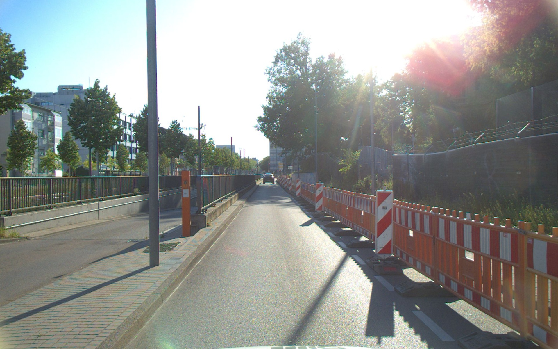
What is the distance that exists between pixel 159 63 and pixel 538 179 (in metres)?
9.24

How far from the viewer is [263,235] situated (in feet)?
40.3

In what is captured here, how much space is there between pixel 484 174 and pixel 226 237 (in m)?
8.07

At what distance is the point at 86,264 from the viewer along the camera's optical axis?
28.2ft

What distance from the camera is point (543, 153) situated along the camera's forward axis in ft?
36.9

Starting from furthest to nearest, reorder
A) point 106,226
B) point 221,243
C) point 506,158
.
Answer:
point 106,226 > point 506,158 > point 221,243

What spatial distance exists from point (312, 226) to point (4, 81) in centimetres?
1037

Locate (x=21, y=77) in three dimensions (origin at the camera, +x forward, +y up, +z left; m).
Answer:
(14.47, 2.77, 8.08)

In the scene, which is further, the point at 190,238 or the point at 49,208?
the point at 49,208

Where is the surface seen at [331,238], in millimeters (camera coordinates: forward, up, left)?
(11938, -1614, -1218)

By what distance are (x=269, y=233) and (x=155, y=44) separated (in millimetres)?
6515

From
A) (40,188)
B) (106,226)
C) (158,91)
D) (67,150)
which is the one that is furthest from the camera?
(67,150)

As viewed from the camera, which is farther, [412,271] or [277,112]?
[277,112]

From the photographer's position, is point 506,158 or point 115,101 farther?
point 115,101

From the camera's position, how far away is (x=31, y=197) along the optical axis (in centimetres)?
1424

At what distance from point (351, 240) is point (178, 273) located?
512cm

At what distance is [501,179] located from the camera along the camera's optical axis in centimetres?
1319

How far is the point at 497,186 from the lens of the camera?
43.8 feet

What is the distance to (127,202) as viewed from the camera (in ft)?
76.1

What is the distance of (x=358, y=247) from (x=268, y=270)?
3.18 m

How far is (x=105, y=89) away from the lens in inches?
948

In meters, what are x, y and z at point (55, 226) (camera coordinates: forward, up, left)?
(15.36, -1.72, 7.45)

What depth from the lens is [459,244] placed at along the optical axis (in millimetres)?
5605
